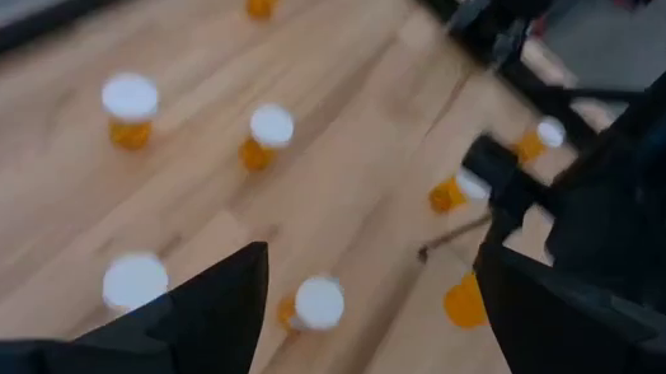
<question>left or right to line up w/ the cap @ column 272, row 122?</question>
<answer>That's left.</answer>
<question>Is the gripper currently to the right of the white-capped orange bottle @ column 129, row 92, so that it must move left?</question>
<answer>Yes</answer>
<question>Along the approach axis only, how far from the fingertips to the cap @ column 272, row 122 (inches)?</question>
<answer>12.8in.</answer>
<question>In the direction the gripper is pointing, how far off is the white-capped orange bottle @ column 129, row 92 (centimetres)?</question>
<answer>About 27.9cm.</answer>
